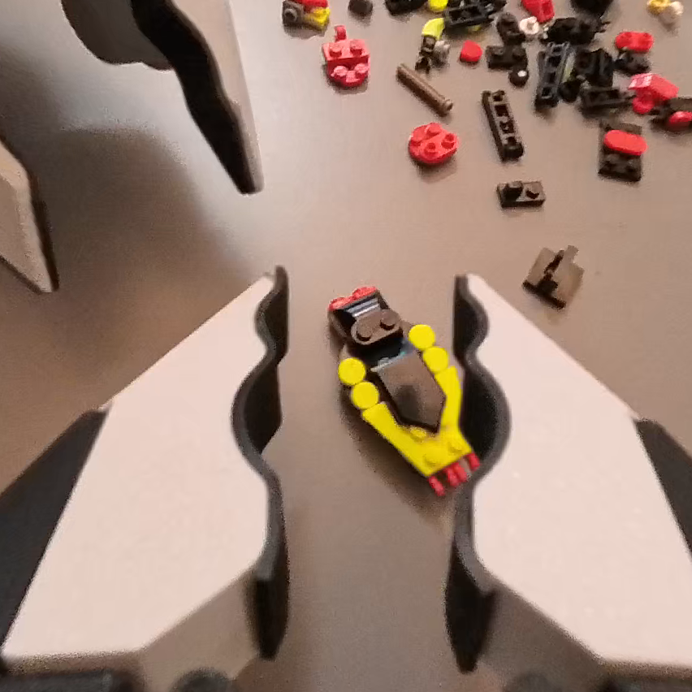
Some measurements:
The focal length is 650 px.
- pixel [39, 127] depth estimate (metres): 0.22
- camera proximity pixel [671, 244] vs pixel [21, 486]: pixel [21, 486]
- pixel [557, 335] distance to camera (metres): 0.21
- distance between pixel [6, 198] and pixel [21, 486] (metres): 0.08
- 3D distance between pixel [490, 257] and pixel [671, 244] (metres): 0.07
- range to pixel [490, 257] (metres): 0.22
